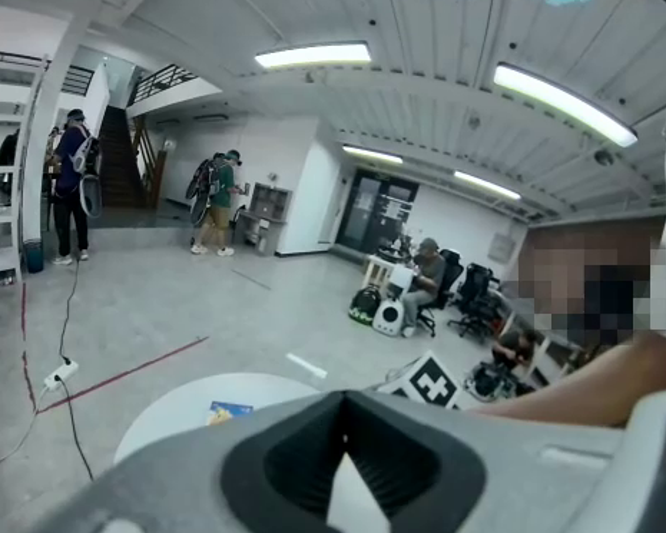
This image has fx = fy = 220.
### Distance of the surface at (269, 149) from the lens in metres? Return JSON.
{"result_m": 3.81}

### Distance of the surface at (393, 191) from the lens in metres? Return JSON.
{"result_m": 4.75}

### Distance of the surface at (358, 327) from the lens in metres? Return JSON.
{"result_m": 2.33}

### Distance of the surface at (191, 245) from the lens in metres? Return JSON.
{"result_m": 3.04}

